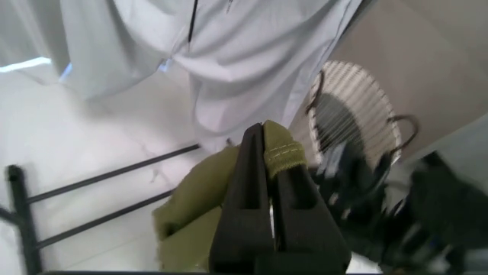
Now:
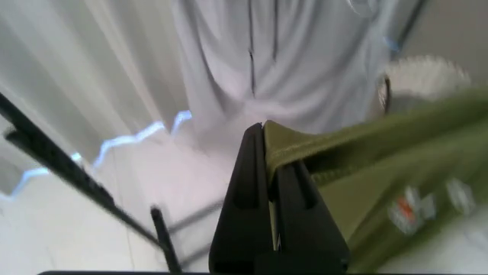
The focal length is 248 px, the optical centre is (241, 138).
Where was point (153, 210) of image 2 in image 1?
[11, 170]
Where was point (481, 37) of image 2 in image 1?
[388, 62]
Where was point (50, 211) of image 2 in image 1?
out of view
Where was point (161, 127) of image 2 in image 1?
[46, 62]
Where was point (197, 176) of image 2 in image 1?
[88, 134]
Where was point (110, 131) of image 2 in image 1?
out of view
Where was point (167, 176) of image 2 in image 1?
[44, 127]
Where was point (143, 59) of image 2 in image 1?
out of view
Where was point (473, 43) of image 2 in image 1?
[382, 64]
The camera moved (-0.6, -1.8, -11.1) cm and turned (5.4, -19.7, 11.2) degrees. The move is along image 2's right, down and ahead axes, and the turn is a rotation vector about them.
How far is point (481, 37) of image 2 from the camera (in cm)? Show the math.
In image 1: (388, 62)
Lens distortion: small
With the camera's turn undone = (388, 62) rotated by (-5.4, 19.7, -11.2) degrees = (506, 23)
Shift in x = 506 - 481 = 25 px
Pixels from centre = 506 - 241 = 265 px
Depth = (focal length * move right - pixels from centre * move ahead) / shift = (248 * (-0.6) - 265 * (-11.1)) / 25 = (-148.8 - (-2941.5)) / 25 = 2792.7 / 25 = 111.7 cm
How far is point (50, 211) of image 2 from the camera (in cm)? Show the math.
In image 1: out of view, so can't triangulate
Estimated depth ≈ 109.6 cm
